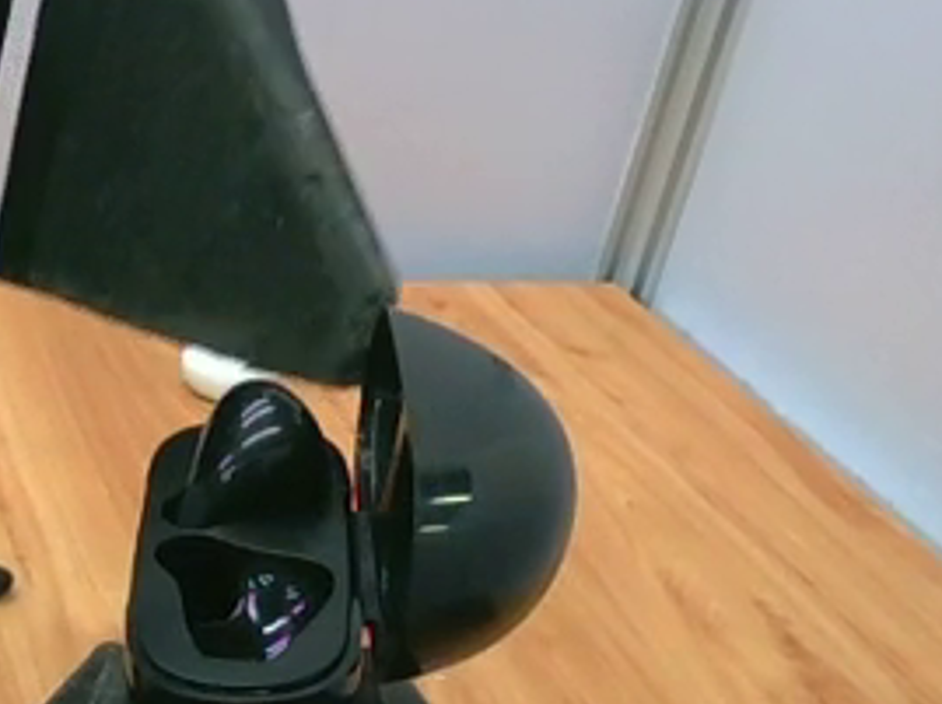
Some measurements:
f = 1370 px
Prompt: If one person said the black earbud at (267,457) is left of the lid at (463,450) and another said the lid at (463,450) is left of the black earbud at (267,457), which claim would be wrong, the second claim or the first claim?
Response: the second claim

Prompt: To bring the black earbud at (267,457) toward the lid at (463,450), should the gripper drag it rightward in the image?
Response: yes

